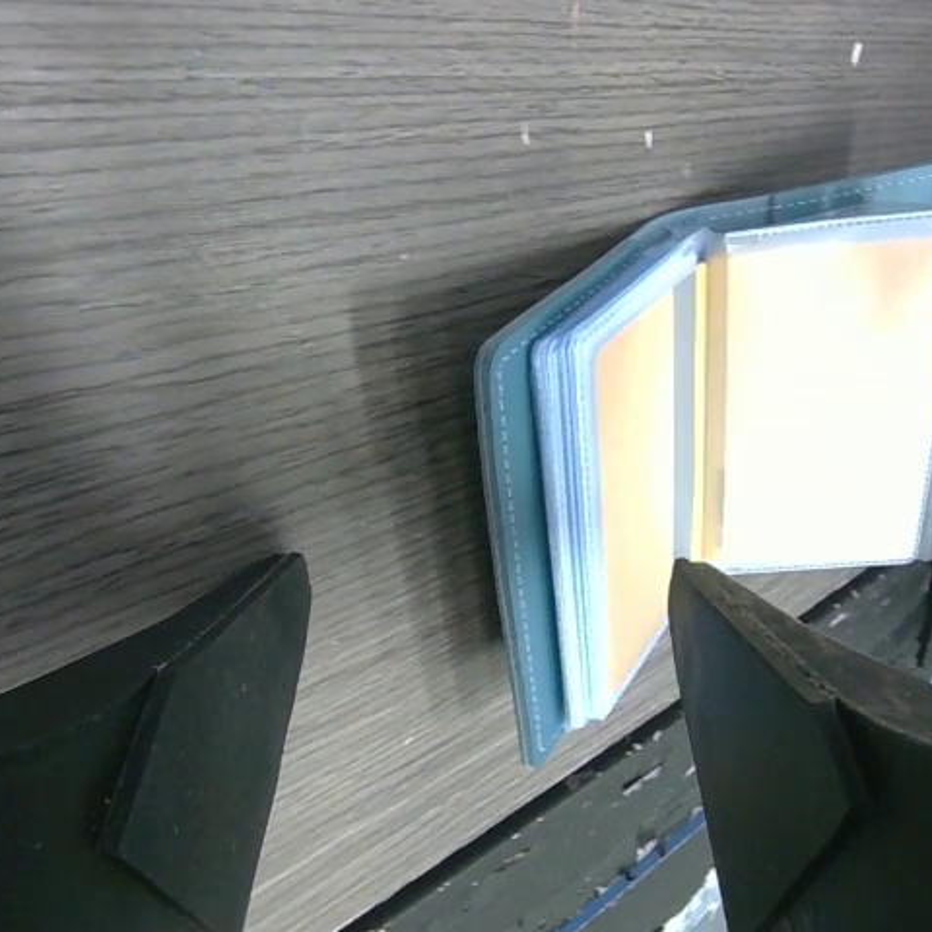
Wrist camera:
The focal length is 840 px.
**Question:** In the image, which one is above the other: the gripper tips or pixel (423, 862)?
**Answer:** the gripper tips

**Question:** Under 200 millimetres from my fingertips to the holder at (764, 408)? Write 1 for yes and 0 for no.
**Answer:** 1

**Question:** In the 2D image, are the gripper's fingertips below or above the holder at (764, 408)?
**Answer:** below

